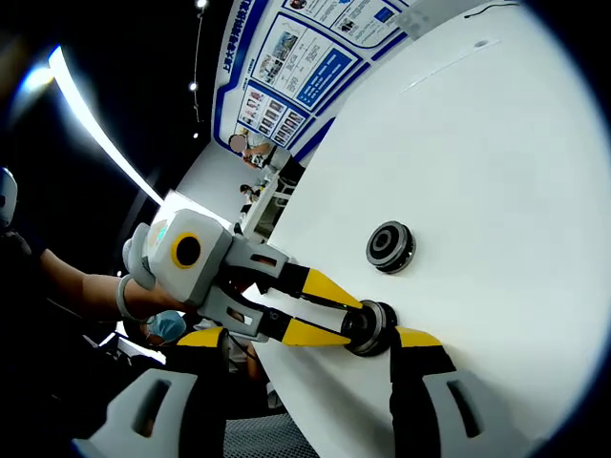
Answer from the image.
### Compute the depth of pixel (x=281, y=262) in camera coordinates.
0.161 m or so.

### Tell me the distance from the camera to the wheel @ (x=368, y=325).
Around 0.126 m.

### camera-to-pixel (x=139, y=198) minus camera-to-pixel (x=222, y=323)?
About 2.362 m.

### camera-to-pixel (x=245, y=113) minus camera-to-pixel (x=458, y=230)?
by 2.630 m

### What's the camera's distance to pixel (x=393, y=307)?
Its depth is about 0.138 m.

### Report the depth value at pixel (x=415, y=192).
Roughly 0.178 m.

